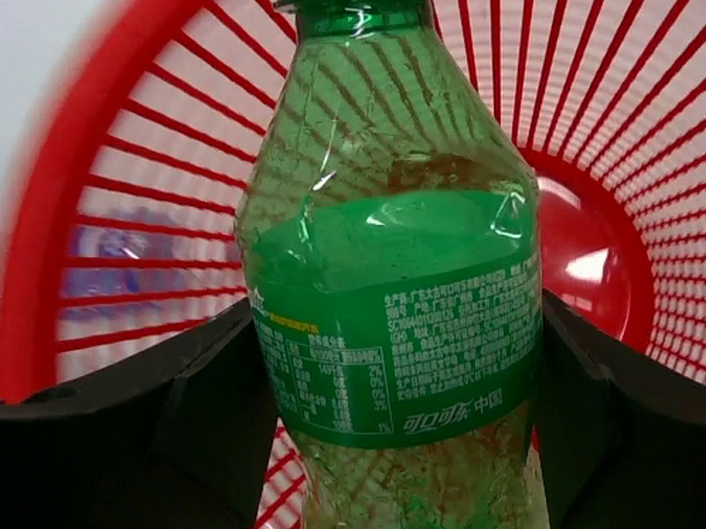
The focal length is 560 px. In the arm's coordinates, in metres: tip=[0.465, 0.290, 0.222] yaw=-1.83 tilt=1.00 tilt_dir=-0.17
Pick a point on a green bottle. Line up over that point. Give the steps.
Green bottle: at (389, 300)
Spot straight below the gripper: (409, 299)
Offset right in the image: about 0.007 m (as if seen from straight overhead; perspective puts the point's pixel left of the landing spot)
Offset up in the image: about 0.001 m
Image right, in the arm's axes = (cos(yaw), sin(yaw)) = (cos(-1.83), sin(-1.83)) = (-0.256, -0.967)
Image up, in the arm's axes = (-sin(yaw), cos(yaw)) = (0.967, -0.256)
Move = offset right * image right + offset up * image up = 0.007 * (-0.256, -0.967) + 0.001 * (0.967, -0.256) = (-0.001, -0.007) m
New position = tip + move = (0.465, 0.290) + (-0.001, -0.007) = (0.464, 0.283) m
Length of the move = sqrt((-0.001)^2 + (-0.007)^2) = 0.007 m
Lined up before moving (within 0.02 m)? 0.007 < 0.02, so yes
